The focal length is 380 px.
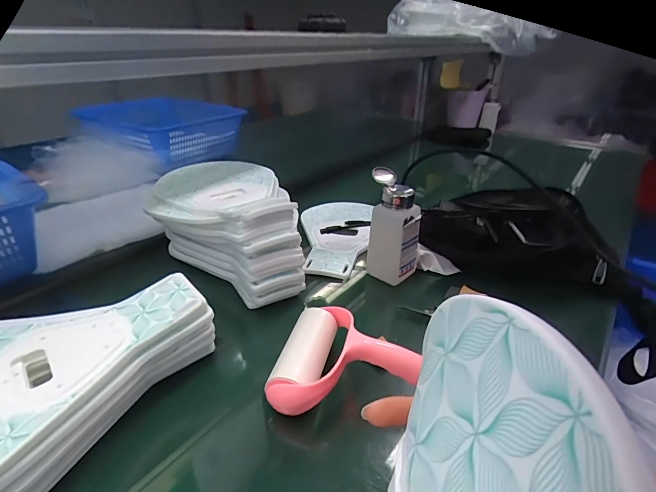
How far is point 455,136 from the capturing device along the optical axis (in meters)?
1.170

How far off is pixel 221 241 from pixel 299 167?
1.426m

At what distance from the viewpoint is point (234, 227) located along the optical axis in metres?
0.424

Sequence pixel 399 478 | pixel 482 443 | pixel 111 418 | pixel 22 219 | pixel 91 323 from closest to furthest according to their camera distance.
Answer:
pixel 482 443 < pixel 399 478 < pixel 111 418 < pixel 91 323 < pixel 22 219

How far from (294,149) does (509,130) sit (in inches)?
47.88

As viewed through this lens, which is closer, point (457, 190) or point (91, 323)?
point (91, 323)

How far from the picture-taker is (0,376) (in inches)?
11.92

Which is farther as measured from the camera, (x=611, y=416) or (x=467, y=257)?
(x=467, y=257)

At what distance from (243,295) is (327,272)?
0.120 metres

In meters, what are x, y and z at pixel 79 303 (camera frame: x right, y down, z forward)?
(-0.365, 0.084, 0.555)

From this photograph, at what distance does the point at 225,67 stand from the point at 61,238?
426mm

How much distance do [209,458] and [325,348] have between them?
0.696 metres

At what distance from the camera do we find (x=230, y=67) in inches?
15.98

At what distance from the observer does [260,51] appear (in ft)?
1.378

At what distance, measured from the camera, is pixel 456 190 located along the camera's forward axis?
153.3cm

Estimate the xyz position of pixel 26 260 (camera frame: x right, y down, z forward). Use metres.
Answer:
(-0.404, 0.020, 0.507)

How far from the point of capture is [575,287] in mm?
499

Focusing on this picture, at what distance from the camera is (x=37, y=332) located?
1.131 ft

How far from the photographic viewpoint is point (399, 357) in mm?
340

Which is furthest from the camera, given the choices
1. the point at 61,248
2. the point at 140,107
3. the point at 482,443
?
the point at 140,107

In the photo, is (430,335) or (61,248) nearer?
(430,335)

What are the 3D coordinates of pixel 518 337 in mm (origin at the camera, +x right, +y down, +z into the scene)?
(58, 28, 115)

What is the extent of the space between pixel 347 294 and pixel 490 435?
1.538ft
